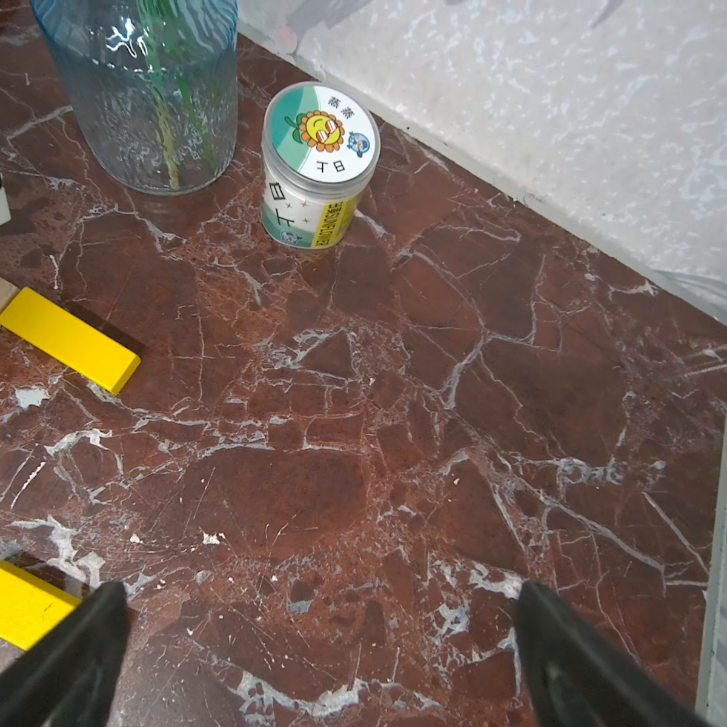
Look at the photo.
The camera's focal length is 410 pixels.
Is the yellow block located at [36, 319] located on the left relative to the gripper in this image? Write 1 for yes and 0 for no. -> 1
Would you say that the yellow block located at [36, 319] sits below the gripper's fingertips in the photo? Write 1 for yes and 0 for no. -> 0
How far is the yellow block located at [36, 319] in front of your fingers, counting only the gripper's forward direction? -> 20.5 cm
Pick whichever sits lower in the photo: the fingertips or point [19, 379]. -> the fingertips
